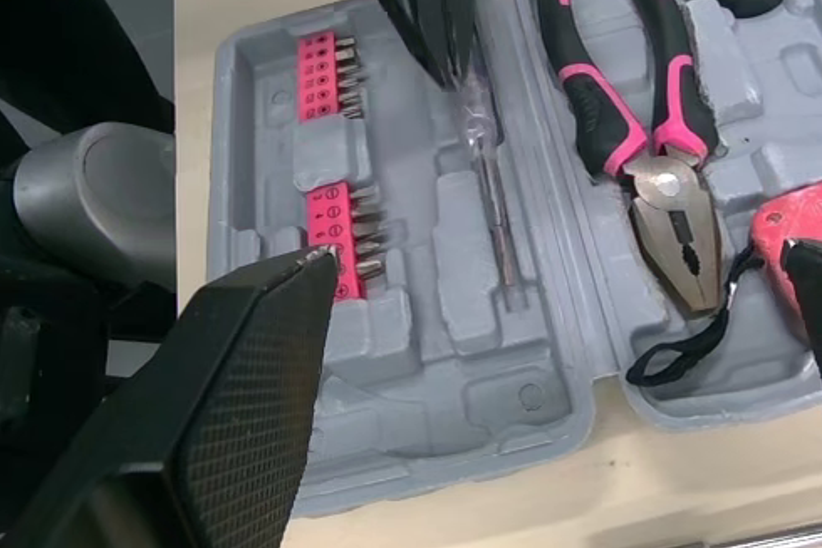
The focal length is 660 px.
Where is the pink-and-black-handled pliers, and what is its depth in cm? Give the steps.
Position in the image: (671, 206)
Edges: (578, 149), (708, 108)
Apparent span = sqrt((708 - 578)^2 + (149 - 108)^2) = 136 px
True span ≈ 4.8 cm
Depth = focal length * true span / apparent span = 660 * 4.8 / 136 = 23.3 cm
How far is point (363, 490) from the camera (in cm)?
18.9
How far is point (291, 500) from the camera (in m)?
0.080
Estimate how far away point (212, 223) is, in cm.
23.5
